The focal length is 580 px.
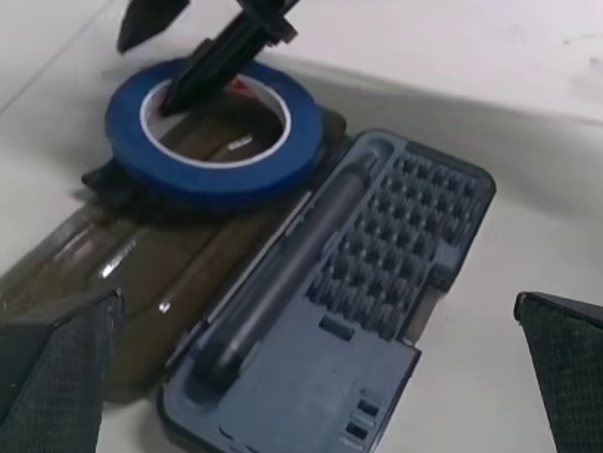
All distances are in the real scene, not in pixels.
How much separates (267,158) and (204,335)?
10.7 cm

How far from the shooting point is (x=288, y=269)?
254mm

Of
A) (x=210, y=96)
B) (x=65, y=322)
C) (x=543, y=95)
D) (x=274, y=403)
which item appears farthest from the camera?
(x=543, y=95)

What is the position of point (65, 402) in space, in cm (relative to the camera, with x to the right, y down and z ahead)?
(-3.1, 2.3, 7.3)

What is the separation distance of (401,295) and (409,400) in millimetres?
46

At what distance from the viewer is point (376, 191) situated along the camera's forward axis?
11.87 inches

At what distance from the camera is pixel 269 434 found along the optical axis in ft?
0.679

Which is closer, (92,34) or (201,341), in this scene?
(201,341)

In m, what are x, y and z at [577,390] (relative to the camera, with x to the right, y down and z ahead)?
(0.040, 0.024, 0.085)

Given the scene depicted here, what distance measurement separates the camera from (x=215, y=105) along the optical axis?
344mm

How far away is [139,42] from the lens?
342mm

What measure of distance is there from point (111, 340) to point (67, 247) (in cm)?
18.9

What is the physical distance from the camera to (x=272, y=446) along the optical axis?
204 mm

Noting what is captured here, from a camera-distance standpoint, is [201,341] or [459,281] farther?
[459,281]

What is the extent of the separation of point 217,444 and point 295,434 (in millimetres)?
28

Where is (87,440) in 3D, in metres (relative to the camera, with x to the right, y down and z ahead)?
(-0.031, 0.031, 0.081)

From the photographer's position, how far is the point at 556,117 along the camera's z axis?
0.405 m

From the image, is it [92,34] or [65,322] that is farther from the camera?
[92,34]

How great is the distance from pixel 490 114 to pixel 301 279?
21.0 centimetres

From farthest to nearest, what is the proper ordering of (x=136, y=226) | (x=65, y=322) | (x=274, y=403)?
(x=136, y=226) → (x=274, y=403) → (x=65, y=322)

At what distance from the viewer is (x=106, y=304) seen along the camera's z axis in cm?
9.1

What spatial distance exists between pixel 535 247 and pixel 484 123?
10.6cm

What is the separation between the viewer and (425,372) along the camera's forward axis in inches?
9.80
